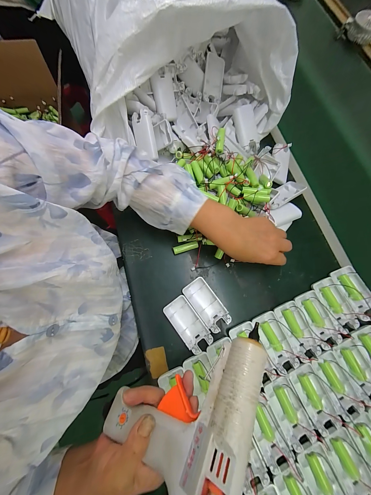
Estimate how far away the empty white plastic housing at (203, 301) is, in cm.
33.2
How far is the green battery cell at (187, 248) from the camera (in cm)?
36.2
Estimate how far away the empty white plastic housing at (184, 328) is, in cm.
32.1
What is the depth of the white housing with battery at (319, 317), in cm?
32.7
